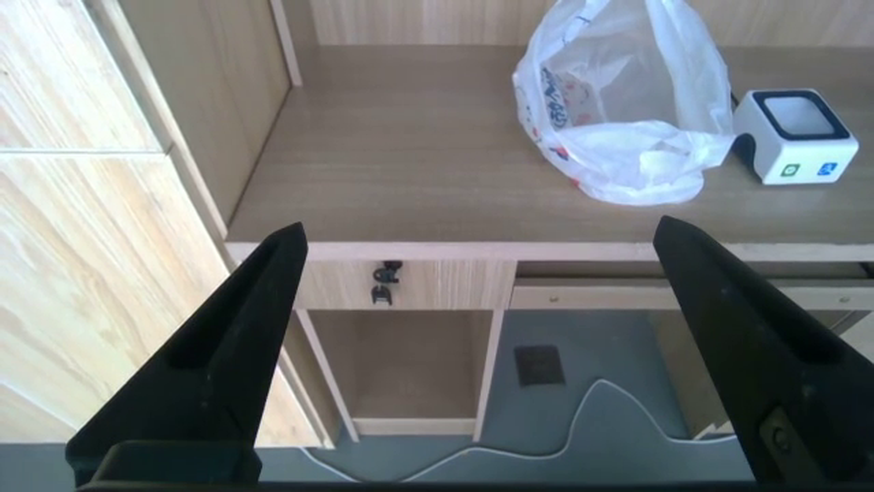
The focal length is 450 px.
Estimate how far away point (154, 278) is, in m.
0.521
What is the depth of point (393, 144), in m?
0.584
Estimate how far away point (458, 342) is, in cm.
104.2
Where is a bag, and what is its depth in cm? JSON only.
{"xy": [620, 77], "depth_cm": 64.6}
